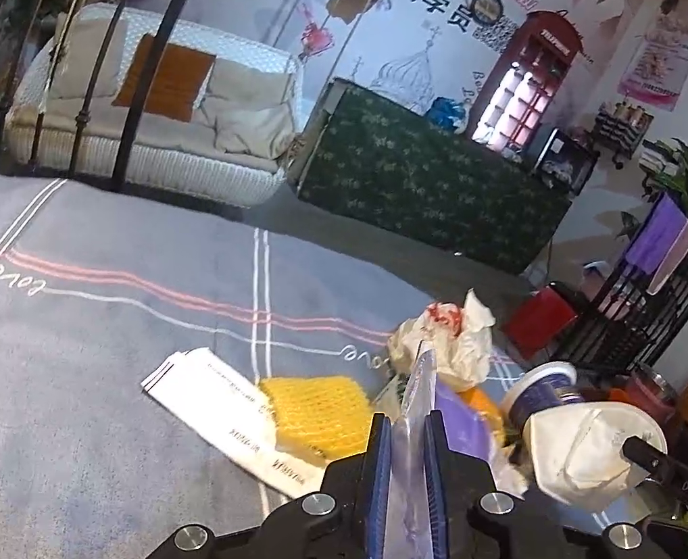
> Please tell me the depth of the grey striped bedspread near 69,299 as seen from the camera. Roughly is fine.
0.3 meters
> Do you think point 655,171 or the paper slip near 217,400 is closer to the camera?
The paper slip near 217,400
> For this image, determine the depth of point 500,150. Roughly is fine.
2.8 meters
> does point 364,206 sit closer to the lens than point 644,329 does
No
> Depth to point 437,67, please. Roughly is fine.
2.5 meters
> Who's closer to the camera, point 339,347 or point 604,355?
Point 339,347
